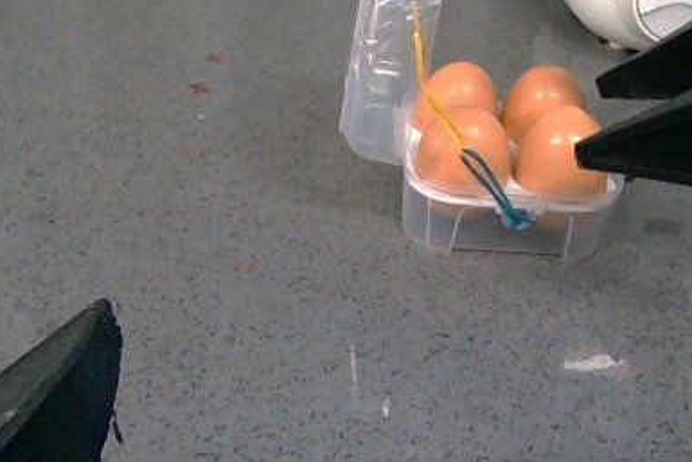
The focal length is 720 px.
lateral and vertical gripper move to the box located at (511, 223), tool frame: 2.5 inches right; 4.2 inches down
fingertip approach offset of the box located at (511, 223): 7.2 inches
